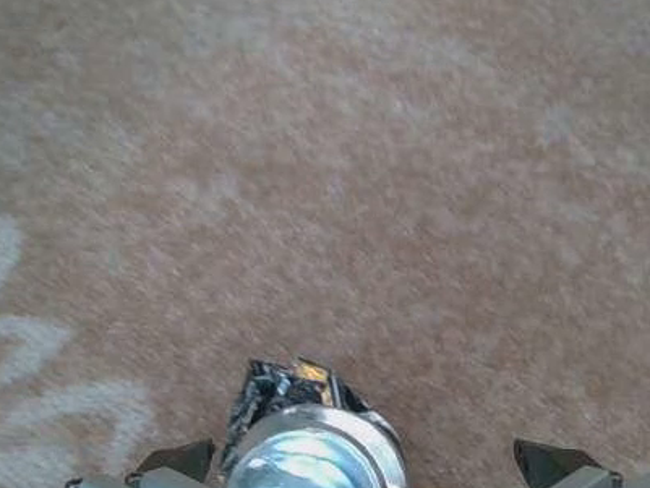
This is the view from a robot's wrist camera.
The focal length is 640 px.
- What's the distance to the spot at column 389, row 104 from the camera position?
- approx. 35.0 cm
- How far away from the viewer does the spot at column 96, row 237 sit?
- approx. 27.5 cm
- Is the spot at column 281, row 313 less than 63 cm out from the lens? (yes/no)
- yes
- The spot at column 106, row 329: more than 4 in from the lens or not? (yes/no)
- yes
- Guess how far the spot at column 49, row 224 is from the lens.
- approx. 27.6 cm
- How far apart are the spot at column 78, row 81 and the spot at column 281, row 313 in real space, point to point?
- approx. 16.7 cm
